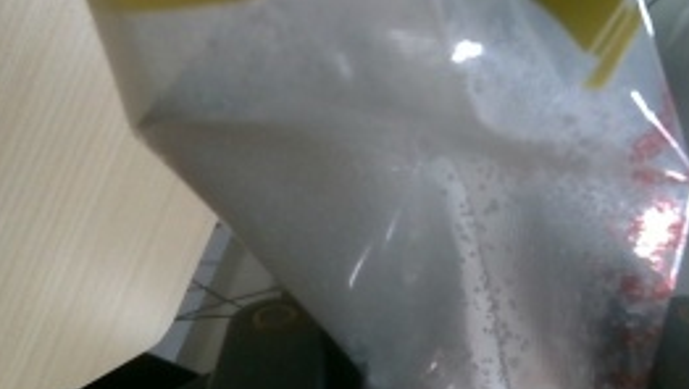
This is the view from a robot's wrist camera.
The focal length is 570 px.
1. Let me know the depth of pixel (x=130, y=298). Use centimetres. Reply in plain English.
The depth of pixel (x=130, y=298) is 44.5 centimetres.
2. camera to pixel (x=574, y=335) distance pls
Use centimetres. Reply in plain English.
The range from the camera to pixel (x=574, y=335) is 6.7 centimetres.
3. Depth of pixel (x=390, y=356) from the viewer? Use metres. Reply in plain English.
From the viewpoint of this photo, pixel (x=390, y=356) is 0.069 metres away.
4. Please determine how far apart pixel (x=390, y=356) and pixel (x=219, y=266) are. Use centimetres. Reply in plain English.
distance from pixel (x=390, y=356) to pixel (x=219, y=266) is roughly 163.9 centimetres
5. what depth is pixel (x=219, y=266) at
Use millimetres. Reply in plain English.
The distance from the camera to pixel (x=219, y=266) is 1659 millimetres.
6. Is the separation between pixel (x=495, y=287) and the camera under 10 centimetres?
yep
